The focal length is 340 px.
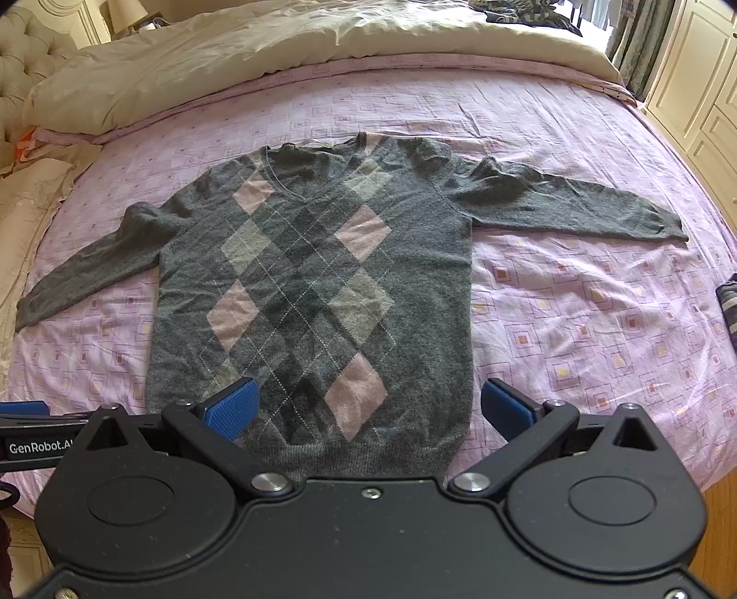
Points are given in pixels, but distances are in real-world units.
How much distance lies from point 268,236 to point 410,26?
0.62 m

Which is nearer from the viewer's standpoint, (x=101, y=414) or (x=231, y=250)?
(x=101, y=414)

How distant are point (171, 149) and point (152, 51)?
23.21 inches

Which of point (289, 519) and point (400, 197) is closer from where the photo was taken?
point (289, 519)

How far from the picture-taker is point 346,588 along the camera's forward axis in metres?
0.04

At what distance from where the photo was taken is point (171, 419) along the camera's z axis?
76mm

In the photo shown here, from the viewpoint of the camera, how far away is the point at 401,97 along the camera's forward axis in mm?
578

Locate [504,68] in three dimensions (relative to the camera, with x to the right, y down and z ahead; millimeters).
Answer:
(314, -560, 639)

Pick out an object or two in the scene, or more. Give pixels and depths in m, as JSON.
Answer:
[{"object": "grey sweater", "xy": [313, 300], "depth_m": 0.367}, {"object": "cream duvet", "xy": [300, 50], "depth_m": 0.596}, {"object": "pink patterned bedsheet", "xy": [575, 322], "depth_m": 0.345}]

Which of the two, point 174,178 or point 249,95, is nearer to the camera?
point 174,178

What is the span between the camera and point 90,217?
1.588 ft

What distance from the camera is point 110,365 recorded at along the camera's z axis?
1.124 ft

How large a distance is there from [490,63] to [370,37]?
0.29 m

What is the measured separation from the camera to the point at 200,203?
45.3 cm

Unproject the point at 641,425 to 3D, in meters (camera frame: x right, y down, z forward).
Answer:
(0.072, 0.033, 0.067)

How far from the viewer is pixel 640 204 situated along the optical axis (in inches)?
16.54

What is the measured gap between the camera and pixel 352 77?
2.077ft

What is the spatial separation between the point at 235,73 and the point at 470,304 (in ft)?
2.30
